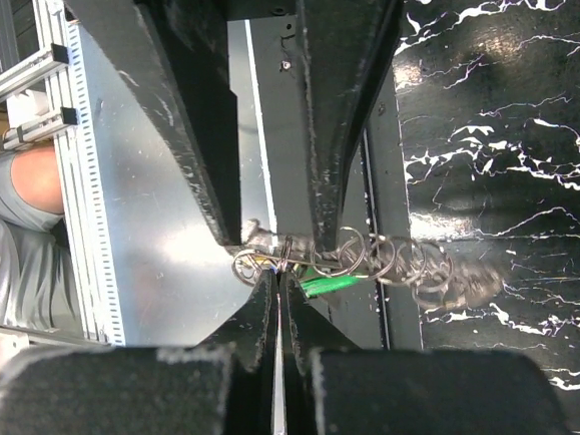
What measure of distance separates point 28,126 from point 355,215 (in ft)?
2.177

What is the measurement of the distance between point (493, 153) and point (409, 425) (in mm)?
387

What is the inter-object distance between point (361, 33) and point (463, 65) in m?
0.344

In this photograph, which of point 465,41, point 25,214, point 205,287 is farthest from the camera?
point 25,214

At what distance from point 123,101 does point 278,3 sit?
1.852 ft

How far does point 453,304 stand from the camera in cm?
39.4

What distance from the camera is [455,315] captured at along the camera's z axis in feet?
1.299

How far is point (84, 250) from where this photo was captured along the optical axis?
71.3 cm

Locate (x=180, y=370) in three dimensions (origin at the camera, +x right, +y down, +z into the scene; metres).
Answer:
(-0.009, 0.013, 0.033)

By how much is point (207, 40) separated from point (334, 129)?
0.136ft

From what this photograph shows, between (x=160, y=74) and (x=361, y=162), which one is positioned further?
(x=361, y=162)

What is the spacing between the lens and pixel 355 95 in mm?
87

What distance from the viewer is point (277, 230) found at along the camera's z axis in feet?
1.604

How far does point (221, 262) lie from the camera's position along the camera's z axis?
54.5cm

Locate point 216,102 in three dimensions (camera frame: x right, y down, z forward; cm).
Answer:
(-2.0, -3.1, 10.7)

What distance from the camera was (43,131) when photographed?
0.706m

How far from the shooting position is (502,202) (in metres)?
0.365

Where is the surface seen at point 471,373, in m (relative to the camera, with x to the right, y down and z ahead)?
(0.015, 0.013, 0.033)

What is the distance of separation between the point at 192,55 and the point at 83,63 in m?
0.683

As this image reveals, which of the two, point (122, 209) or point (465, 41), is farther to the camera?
point (122, 209)

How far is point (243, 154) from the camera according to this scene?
504mm

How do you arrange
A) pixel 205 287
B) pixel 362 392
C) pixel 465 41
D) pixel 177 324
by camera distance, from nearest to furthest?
pixel 362 392 → pixel 465 41 → pixel 205 287 → pixel 177 324

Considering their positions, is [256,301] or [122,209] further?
[122,209]
